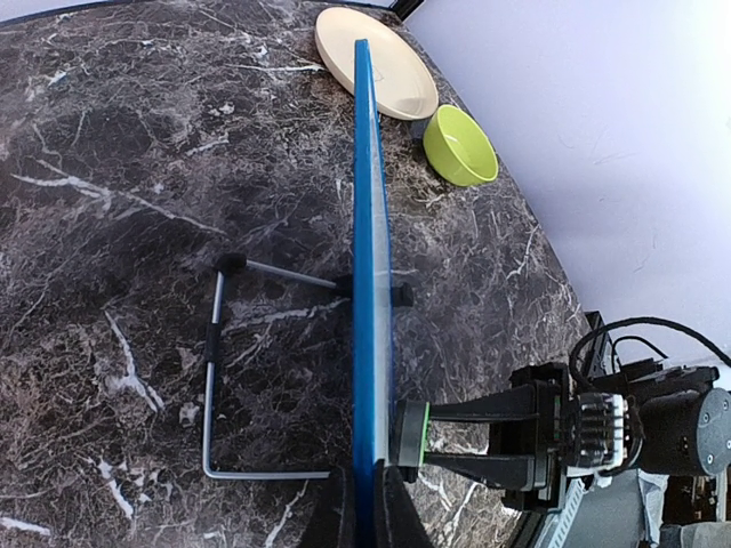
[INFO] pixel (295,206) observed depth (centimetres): 33
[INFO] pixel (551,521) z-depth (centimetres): 40
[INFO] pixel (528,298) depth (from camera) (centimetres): 52
